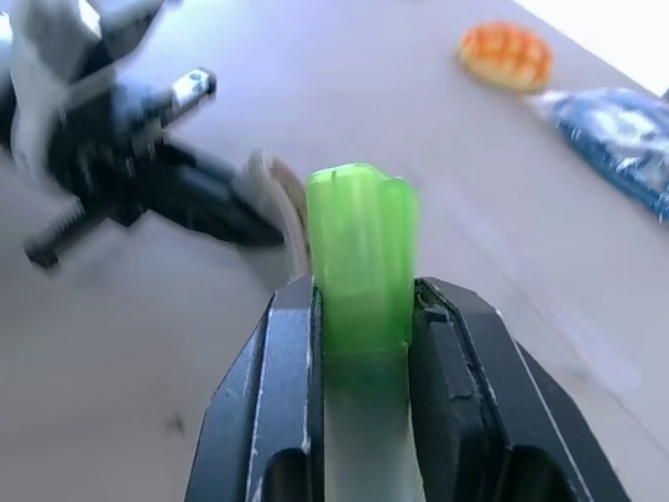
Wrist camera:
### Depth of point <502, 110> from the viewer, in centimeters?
approximately 50.3 centimeters

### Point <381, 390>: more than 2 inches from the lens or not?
yep

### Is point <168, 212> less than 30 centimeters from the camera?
yep

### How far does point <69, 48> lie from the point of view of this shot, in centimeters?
approximately 16.7 centimeters

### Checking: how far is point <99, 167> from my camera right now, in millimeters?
approximately 209 millimeters

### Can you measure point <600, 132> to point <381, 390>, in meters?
approximately 0.465 meters

